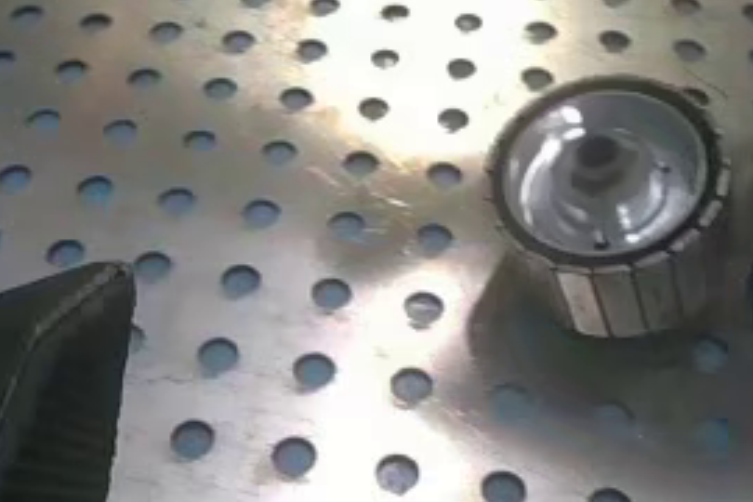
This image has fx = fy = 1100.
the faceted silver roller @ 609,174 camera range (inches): 6.5
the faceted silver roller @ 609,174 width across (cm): 3.2
